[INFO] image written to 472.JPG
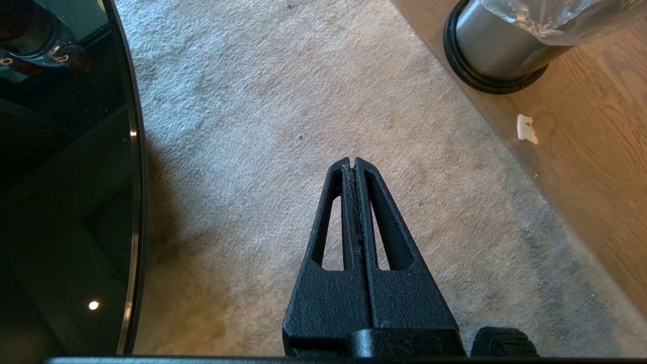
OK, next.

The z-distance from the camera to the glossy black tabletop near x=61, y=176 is 21.8cm.
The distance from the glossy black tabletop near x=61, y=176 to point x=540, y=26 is 49.2cm.
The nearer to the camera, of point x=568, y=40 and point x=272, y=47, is point x=568, y=40.
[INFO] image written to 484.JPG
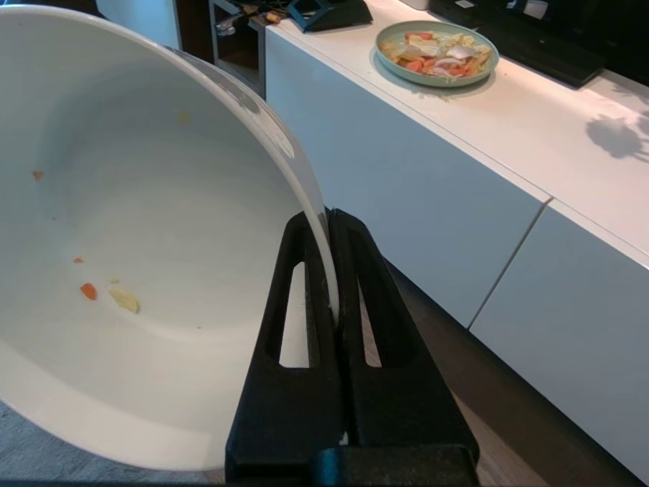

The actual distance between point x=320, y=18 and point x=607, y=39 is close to 47.1cm.
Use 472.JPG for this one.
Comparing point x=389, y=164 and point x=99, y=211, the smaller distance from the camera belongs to point x=99, y=211.
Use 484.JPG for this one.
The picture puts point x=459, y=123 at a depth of 66.0cm.
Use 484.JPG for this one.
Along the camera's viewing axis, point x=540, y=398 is 83.6cm out.
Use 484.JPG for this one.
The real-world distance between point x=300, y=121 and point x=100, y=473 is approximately 68.4cm.
